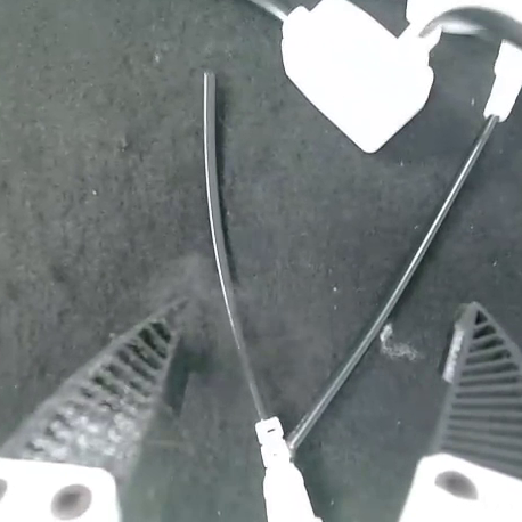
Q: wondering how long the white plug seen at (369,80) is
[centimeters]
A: about 5.9 centimeters
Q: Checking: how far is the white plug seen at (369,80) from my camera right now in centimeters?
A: about 18.2 centimeters
